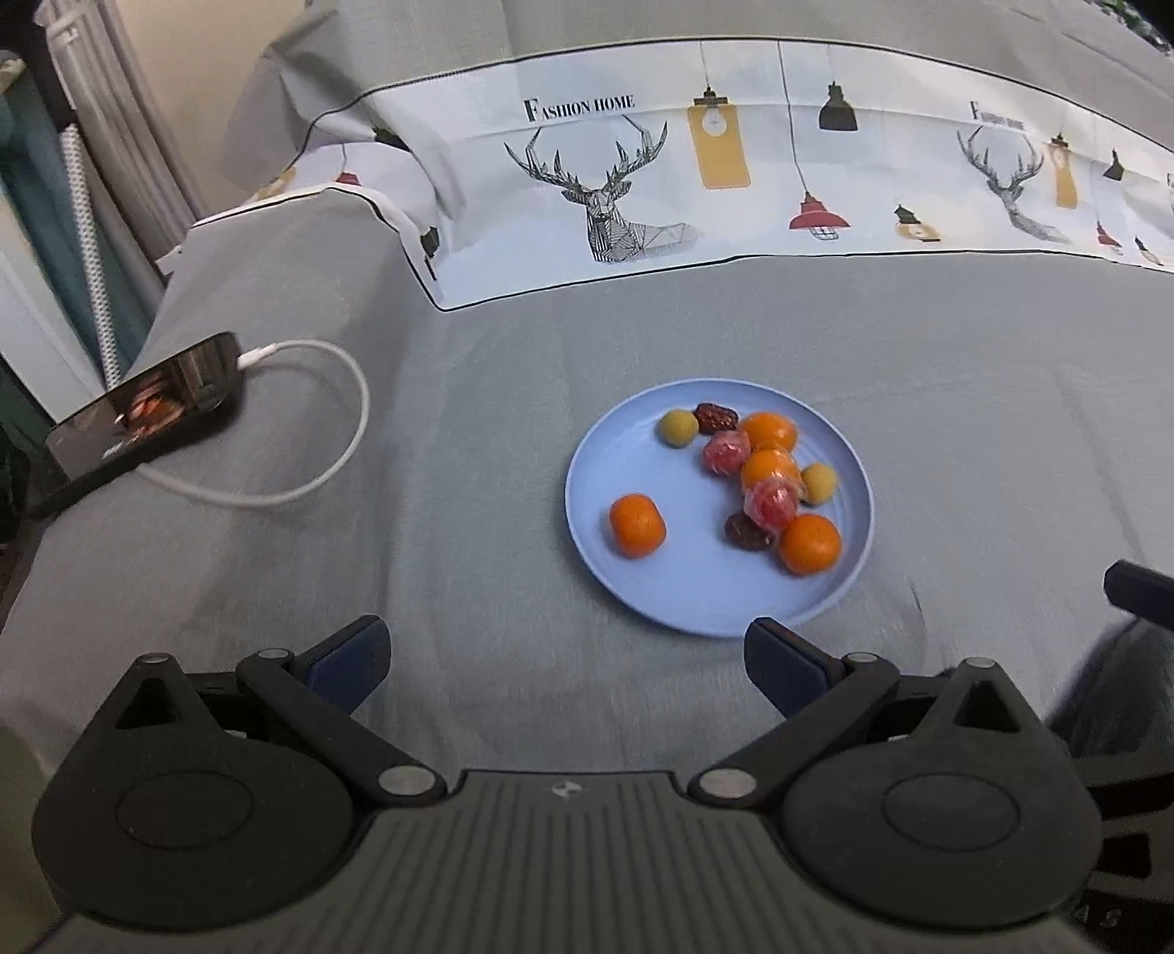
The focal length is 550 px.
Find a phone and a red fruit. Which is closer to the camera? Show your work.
Phone: pixel (189, 395), depth ≈ 23.2 cm
Red fruit: pixel (727, 448), depth ≈ 34.0 cm
Compare the depths: 23.2 < 34.0
Answer: phone
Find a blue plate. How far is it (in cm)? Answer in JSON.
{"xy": [698, 584], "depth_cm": 31.3}
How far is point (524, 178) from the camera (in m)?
0.54
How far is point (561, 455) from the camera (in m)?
0.39
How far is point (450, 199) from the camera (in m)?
0.53
